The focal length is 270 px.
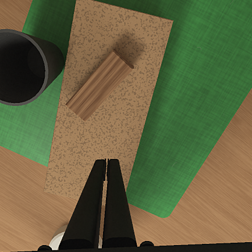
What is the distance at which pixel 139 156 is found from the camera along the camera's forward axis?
1.327 ft

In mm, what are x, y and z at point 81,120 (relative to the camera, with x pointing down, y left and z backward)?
(-6, 53, -316)

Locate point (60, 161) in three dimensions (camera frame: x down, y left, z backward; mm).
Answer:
(44, 82, -334)

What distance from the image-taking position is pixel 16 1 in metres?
0.342

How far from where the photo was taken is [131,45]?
28.8 centimetres

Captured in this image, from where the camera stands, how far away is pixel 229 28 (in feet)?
1.128

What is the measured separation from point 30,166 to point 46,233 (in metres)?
0.126

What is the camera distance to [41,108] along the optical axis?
1.266ft

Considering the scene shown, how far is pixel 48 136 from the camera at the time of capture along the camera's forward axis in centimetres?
39.9

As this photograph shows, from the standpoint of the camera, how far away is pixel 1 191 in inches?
17.01

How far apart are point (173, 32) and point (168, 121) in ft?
0.397

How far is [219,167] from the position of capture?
0.406 metres

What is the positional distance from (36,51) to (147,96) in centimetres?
16.8

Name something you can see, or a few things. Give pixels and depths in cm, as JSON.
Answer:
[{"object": "box", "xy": [120, 107], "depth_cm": 31.0}, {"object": "cup", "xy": [16, 65], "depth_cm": 33.4}, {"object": "block", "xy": [100, 85], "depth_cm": 27.4}]
